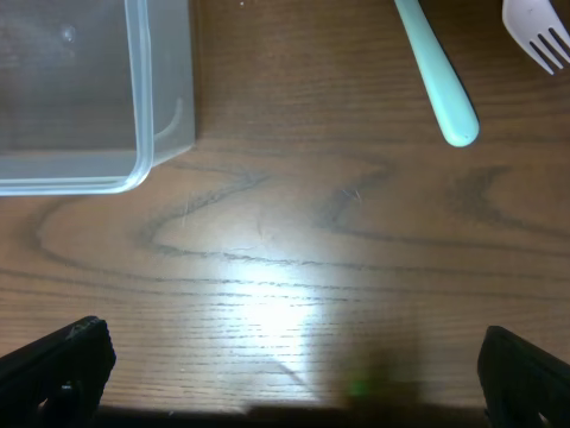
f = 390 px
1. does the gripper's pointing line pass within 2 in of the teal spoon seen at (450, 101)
nope
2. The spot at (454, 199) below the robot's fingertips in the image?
Nope.
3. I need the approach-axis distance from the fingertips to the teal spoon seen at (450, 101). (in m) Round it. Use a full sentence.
The forward offset of the teal spoon seen at (450, 101) from the gripper's fingertips along the gripper's pointing direction is 0.17 m.
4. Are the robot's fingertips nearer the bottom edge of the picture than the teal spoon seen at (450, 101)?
Yep.
